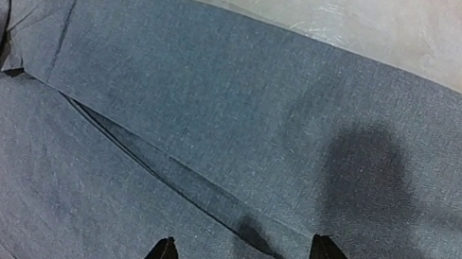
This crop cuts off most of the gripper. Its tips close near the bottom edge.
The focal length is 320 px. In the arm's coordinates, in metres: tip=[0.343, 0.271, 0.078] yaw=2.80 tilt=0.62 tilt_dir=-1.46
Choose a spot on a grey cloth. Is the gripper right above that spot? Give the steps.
Grey cloth: at (113, 119)
Spot straight below the gripper: (280, 207)
Offset right in the picture ≈ -0.094 m
Offset up in the picture ≈ 0.045 m
Picture right, in the arm's axes = (cos(yaw), sin(yaw)) = (cos(2.80), sin(2.80)) = (-0.942, 0.335)
Picture up, in the arm's axes = (-sin(yaw), cos(yaw)) = (-0.335, -0.942)
Move = offset right × picture right + offset up × picture up = -0.094 × (-0.942, 0.335) + 0.045 × (-0.335, -0.942) = (0.073, -0.074) m
Target = tip + move = (0.343, 0.271) + (0.073, -0.074) = (0.416, 0.197) m
Distance to move = √(0.073² + (-0.074)²) = 0.104 m
Lined up (within 0.02 m)? 0.104 ≥ 0.02, so no
